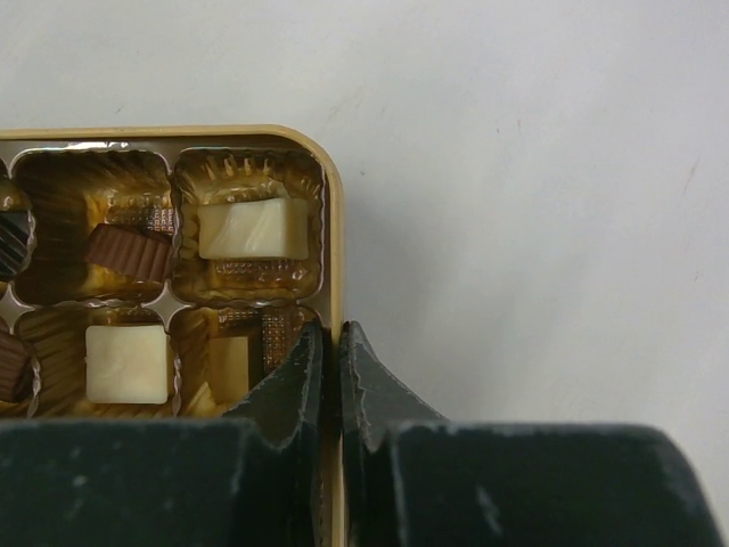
**distance from camera to the spot at (57, 190)?
[1] 95.7 cm
[2] 28.9 cm
[3] 15.9 cm
[4] 52.6 cm**
3

**distance from camera to the spot at (313, 336)?
[1] 12.4 cm
[2] 21.5 cm
[3] 7.2 cm**
1

**The spot at (168, 190) is less than 9.2 cm from camera, true?
[1] No
[2] Yes**
1

**How far is the spot at (669, 238) from where the picture was taken?
[1] 24.0 cm
[2] 51.6 cm
[3] 110.8 cm**
1

**Less than 50 cm between the lens and the spot at (555, 390)?
[1] Yes
[2] No**
1

**depth from camera for the spot at (92, 148)
[1] 13.9 cm
[2] 49.0 cm
[3] 26.1 cm
[4] 92.0 cm**
1

**Depth estimate for the spot at (488, 78), please.
[1] 11.5 cm
[2] 50.7 cm
[3] 24.2 cm
[4] 5.5 cm**
3

**Measure the straight-line distance from the spot at (488, 78) to the spot at (168, 190).
[1] 34.7 cm
[2] 74.2 cm
[3] 16.2 cm
[4] 158.5 cm**
3

